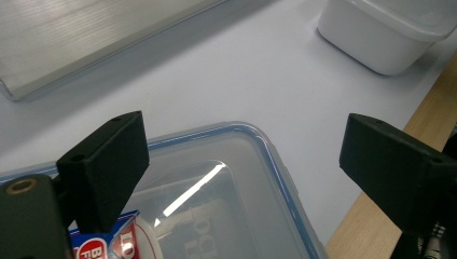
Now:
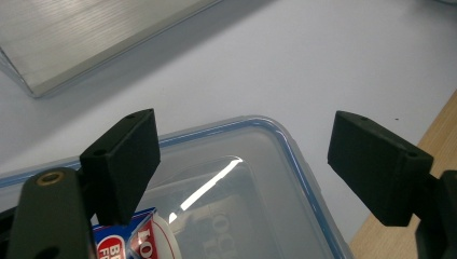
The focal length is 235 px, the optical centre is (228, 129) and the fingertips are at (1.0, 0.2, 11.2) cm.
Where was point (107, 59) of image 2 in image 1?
[91, 64]
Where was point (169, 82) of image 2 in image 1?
[154, 87]
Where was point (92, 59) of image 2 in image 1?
[75, 63]
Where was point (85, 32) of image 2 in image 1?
[69, 36]
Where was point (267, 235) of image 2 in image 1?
[247, 237]
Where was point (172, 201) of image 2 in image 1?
[156, 204]
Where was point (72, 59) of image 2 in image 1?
[55, 63]
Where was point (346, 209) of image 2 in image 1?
[323, 212]
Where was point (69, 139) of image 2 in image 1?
[50, 143]
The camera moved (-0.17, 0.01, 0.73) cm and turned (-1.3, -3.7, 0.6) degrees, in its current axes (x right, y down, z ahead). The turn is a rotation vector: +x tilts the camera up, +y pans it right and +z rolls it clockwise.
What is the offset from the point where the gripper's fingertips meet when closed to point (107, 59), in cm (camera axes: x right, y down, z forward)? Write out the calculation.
Match in image 1: (91, 64)
Lens distortion: small
With the camera's turn undone = (91, 64) rotated by (1.3, 3.7, -0.6) degrees = (109, 62)
Shift in y = 62 − 59 = 3 px, too small to triangulate
Depth by eye ≈ 22.8 cm
Right of the camera ≈ -11.9 cm
Down from the camera ≈ -6.8 cm
From the fingertips = (right, down, depth) − fingertips = (-11.9, -6.8, 22.8) − (1.0, 0.2, 11.2) = (-12.9, -7.0, 11.6) cm
Between the fingers? no
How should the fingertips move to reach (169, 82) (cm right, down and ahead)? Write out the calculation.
Match in image 1: (154, 87)
Lens distortion: small
With the camera's turn undone = (154, 87) rotated by (1.3, 3.7, -0.6) degrees = (170, 83)
Shift in x = 170 − 169 = 1 px, too small to triangulate
Depth by eye ≈ 22.4 cm
Right of the camera = (x − centre x) × depth ÷ focal length = (169 − 228) × 22.4 ÷ 235 = -5.6 cm
Down from the camera = (y − centre y) × depth ÷ focal length = (82 − 129) × 22.4 ÷ 235 = -4.5 cm
From the fingertips = (right, down, depth) − fingertips = (-5.6, -4.5, 22.4) − (1.0, 0.2, 11.2) = (-6.6, -4.7, 11.2) cm
Between the fingers? no
